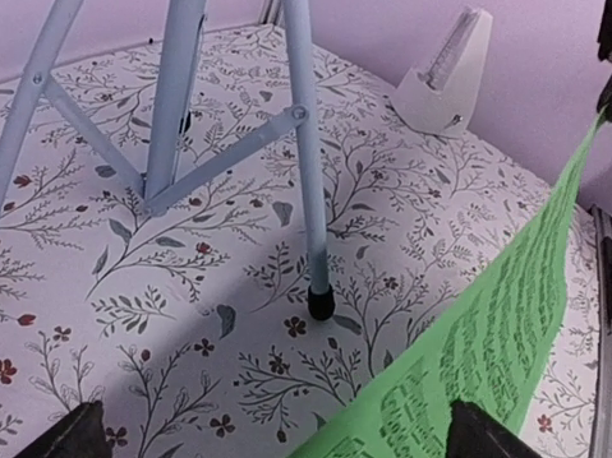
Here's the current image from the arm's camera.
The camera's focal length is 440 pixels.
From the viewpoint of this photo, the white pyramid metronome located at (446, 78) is 575 millimeters away.
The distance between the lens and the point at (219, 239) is 343 millimeters.
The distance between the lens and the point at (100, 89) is 446 millimeters.
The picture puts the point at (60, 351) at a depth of 230 millimeters.
